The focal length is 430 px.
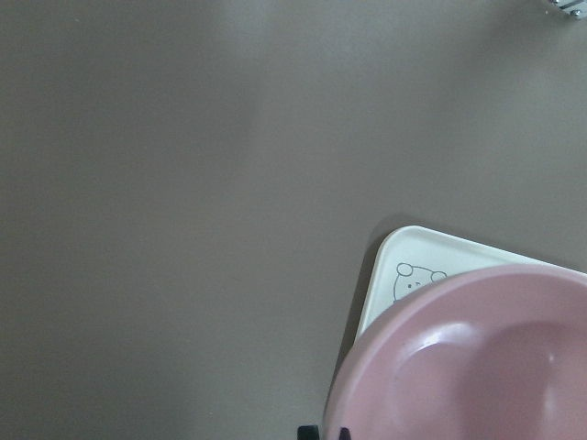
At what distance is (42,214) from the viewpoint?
286mm

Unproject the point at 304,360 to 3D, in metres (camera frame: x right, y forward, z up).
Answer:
(0.009, 0.368, -0.119)

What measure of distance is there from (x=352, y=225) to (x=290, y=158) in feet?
0.270

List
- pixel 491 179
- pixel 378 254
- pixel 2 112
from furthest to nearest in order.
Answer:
1. pixel 491 179
2. pixel 378 254
3. pixel 2 112

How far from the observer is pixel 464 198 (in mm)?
419

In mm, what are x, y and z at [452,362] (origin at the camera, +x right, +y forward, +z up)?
(78, 209, -69)

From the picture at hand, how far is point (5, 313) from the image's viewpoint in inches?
11.11

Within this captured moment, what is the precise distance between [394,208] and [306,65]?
14.7 cm

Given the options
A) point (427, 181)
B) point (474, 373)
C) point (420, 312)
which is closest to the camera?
point (420, 312)

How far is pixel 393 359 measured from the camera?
7.87 inches

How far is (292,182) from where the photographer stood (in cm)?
35.1

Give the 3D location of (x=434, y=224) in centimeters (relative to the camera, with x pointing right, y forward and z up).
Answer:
(13.4, 40.8, -0.2)

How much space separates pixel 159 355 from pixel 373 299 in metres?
0.187

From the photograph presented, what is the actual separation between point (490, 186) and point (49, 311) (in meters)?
0.402

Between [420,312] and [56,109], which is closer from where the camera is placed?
[420,312]

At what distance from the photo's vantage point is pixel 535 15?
434mm

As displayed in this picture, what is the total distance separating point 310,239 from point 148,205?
0.133 m

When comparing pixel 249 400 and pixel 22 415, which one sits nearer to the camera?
pixel 22 415

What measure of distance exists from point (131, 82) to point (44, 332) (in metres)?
0.183

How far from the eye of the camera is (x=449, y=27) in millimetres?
397

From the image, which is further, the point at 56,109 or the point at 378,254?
the point at 378,254

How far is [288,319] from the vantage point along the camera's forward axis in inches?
14.13

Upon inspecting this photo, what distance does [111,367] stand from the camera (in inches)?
12.19
